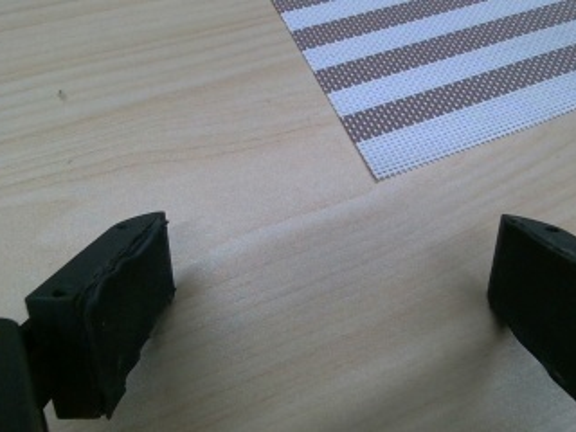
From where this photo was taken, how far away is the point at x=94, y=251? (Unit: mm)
I'd say 72 millimetres.

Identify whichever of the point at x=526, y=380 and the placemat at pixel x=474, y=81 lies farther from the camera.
The placemat at pixel x=474, y=81 is further away.

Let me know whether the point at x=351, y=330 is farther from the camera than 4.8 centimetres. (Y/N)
Y

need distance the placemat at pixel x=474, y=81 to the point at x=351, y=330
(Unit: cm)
About 9.7 centimetres.

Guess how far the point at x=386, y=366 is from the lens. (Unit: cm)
The camera is 9.3 centimetres from the point at x=386, y=366.

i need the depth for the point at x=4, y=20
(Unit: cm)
15.0 centimetres.

